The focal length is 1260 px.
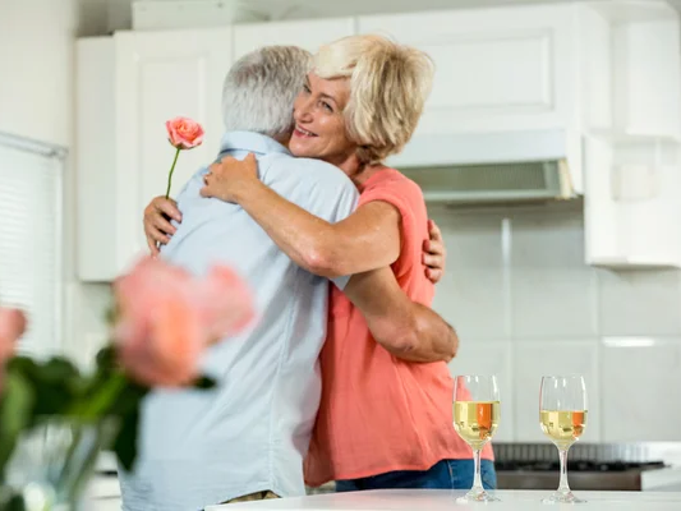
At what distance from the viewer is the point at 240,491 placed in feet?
6.17

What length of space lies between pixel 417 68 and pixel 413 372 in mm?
506

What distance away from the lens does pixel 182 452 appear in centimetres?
187

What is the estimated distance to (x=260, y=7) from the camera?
4.03m

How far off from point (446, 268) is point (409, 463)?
1.97 meters

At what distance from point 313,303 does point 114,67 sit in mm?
2162

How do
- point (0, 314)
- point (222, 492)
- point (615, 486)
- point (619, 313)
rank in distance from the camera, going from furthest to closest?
1. point (619, 313)
2. point (615, 486)
3. point (222, 492)
4. point (0, 314)

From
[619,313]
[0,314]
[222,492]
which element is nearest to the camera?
[0,314]

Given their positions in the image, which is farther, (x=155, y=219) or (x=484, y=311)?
(x=484, y=311)

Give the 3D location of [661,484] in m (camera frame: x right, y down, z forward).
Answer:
(0.86, 0.62, 3.40)

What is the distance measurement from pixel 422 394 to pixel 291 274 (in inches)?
11.8

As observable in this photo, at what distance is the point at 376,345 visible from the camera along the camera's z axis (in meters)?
2.05

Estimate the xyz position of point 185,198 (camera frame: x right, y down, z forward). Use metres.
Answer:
(-0.25, -0.09, 2.06)

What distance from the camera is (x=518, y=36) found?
3502 mm

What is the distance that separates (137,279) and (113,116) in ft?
11.7

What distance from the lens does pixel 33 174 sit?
393cm

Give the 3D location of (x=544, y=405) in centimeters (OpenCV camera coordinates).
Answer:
(28, 20, 171)

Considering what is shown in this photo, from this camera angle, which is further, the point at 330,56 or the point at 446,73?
the point at 446,73

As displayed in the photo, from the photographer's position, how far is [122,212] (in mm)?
3835

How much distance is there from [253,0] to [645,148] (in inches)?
51.6

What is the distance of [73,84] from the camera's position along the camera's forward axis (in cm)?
405

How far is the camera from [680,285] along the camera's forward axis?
376cm

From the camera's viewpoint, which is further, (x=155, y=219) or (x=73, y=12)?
(x=73, y=12)
